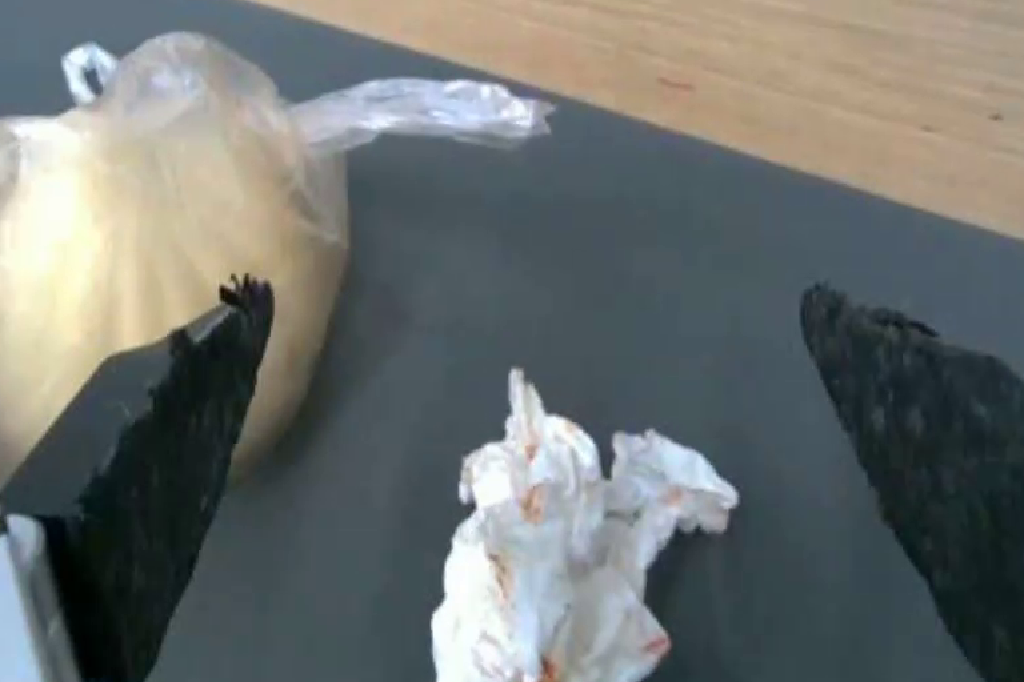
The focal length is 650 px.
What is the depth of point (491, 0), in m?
0.27
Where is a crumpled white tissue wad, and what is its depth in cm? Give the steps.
Location: (572, 573)
Endpoints: (455, 530), (665, 629)
Size in the image = sqrt((665 - 455)^2 + (629 - 530)^2) = 232 px
True size: about 4.1 cm
Depth = focal length * true size / size in the image = 650 * 4.1 / 232 = 11.5 cm
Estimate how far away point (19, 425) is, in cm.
12.7
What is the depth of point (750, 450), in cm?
15.9
